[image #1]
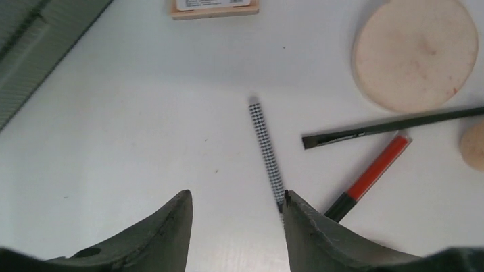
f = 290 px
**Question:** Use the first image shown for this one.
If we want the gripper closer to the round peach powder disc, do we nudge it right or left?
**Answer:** right

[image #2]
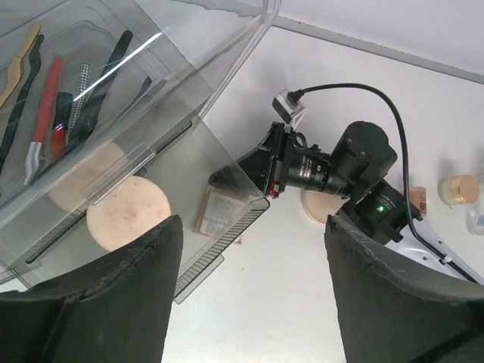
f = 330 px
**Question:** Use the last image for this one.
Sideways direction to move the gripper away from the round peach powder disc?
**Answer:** right

